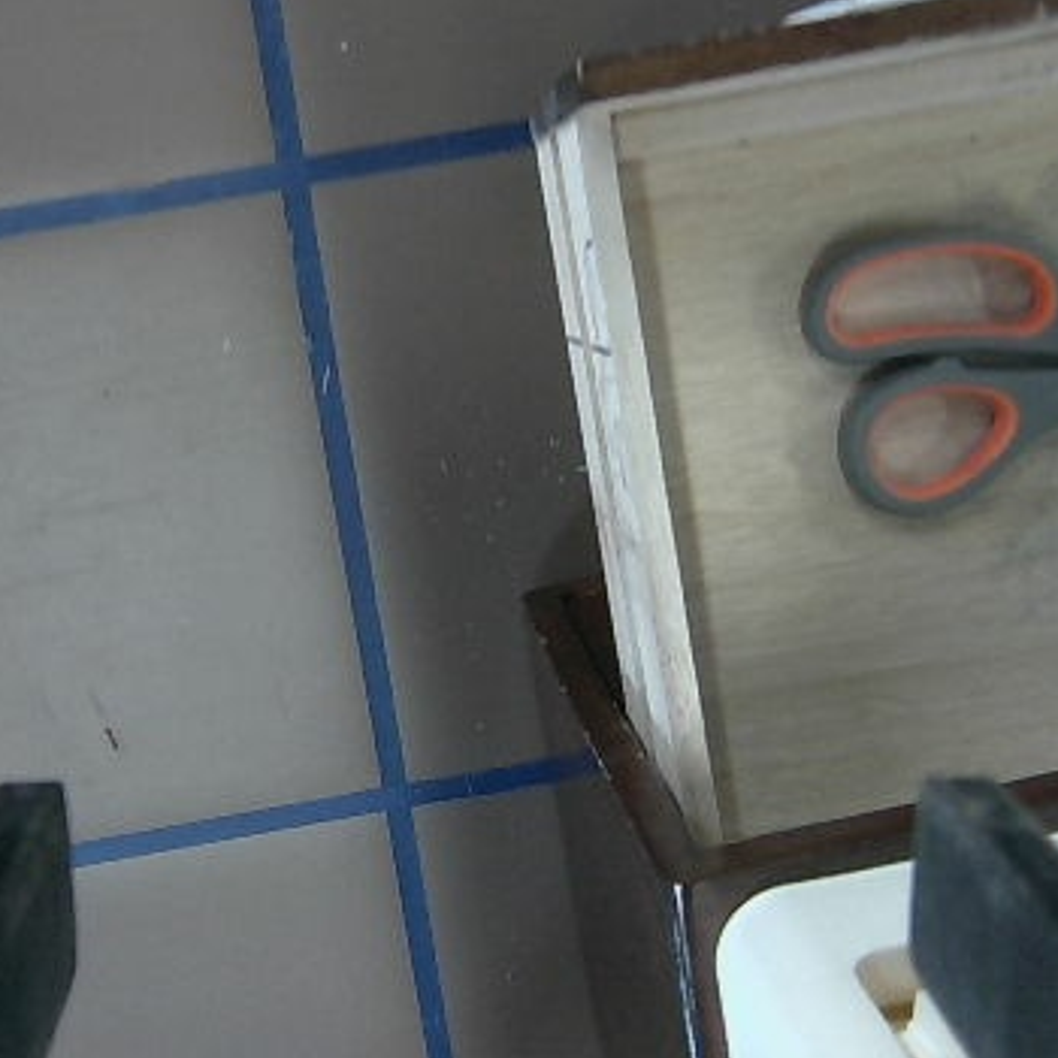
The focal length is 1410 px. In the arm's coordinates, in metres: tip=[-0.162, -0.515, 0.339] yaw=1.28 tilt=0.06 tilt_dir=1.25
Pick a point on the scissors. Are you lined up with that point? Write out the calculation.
Scissors: pixel (974, 324)
Where the gripper would land: (380, 356)
Gap right in the picture: about 0.159 m
Gap up in the picture: about 0.021 m
Picture right, in the arm's axes = (cos(yaw), sin(yaw)) = (cos(1.28), sin(1.28)) = (0.287, 0.958)
Picture up, in the arm's axes = (-sin(yaw), cos(yaw)) = (-0.958, 0.287)
Move = gap right * picture right + gap up * picture up = 0.159 * (0.287, 0.958) + 0.021 * (-0.958, 0.287) = (0.026, 0.158) m
New position = tip + move = (-0.162, -0.515) + (0.026, 0.158) = (-0.136, -0.357) m
Distance to move = sqrt(0.026^2 + 0.158^2) = 0.160 m
Lined up (within 0.02 m)? 0.160 >= 0.02, so no
